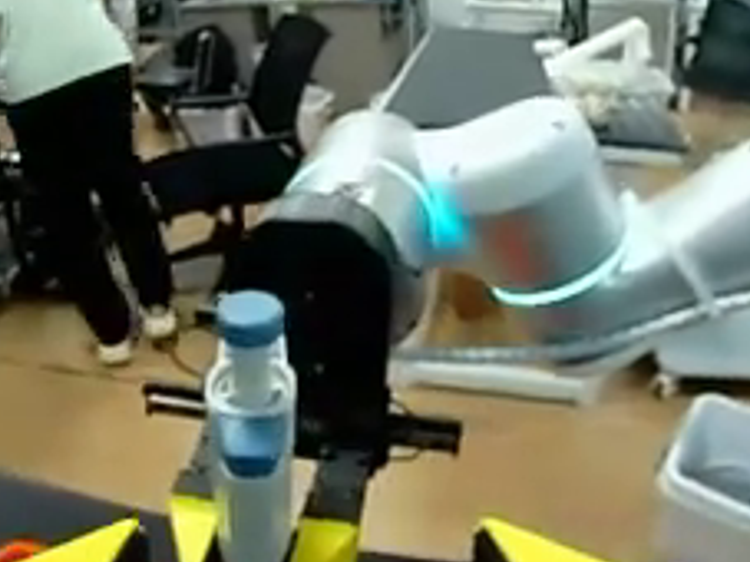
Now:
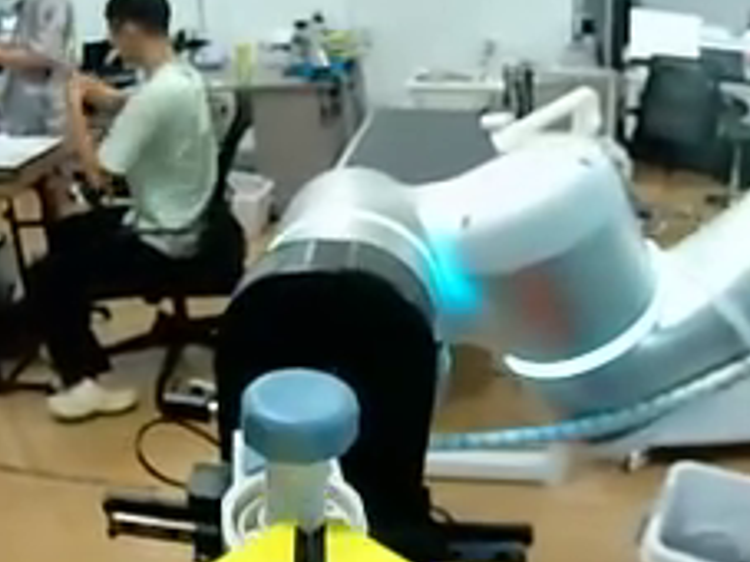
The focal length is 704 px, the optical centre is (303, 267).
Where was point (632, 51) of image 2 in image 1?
out of view
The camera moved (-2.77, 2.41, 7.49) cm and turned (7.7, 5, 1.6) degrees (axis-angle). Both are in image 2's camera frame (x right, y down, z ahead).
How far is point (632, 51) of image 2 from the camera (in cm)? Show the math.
Match in image 1: out of view, so can't triangulate
Depth by eye ≈ 415.1 cm
